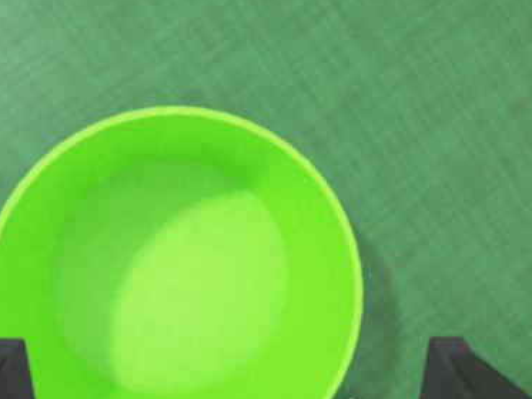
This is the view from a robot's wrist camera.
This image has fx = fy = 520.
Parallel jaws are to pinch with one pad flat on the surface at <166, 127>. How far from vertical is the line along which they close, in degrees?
84

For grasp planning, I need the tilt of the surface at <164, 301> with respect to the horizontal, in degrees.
0

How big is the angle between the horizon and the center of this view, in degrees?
77

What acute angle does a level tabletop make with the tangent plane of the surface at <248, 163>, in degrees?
76

